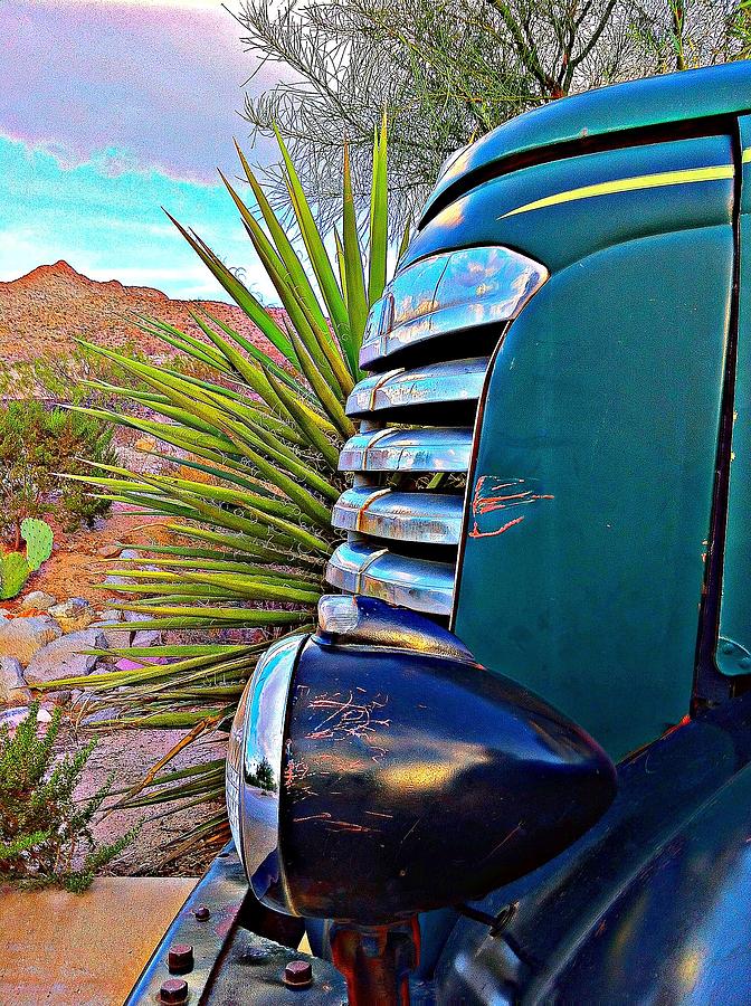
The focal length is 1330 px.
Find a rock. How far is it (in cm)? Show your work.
Location: (66, 657)
Edge pixels: (26, 679), (105, 636)
Span in pixels = √((105 − 26)² + (679 − 636)²) = 90 px
True span ≈ 28.6 cm
Depth = focal length × true span ÷ span in pixels = 1330 × 28.6 ÷ 90 = 422.6 cm
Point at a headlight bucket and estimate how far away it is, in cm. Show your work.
Location: (399, 771)
Edge pixels: (228, 761), (614, 788)
Span in pixels = √((614 − 228)² + (788 − 761)²) = 387 px
True span ≈ 29.6 cm
Depth = focal length × true span ÷ span in pixels = 1330 × 29.6 ÷ 387 = 101.7 cm
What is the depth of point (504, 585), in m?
1.194
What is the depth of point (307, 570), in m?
2.671
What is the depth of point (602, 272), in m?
1.177
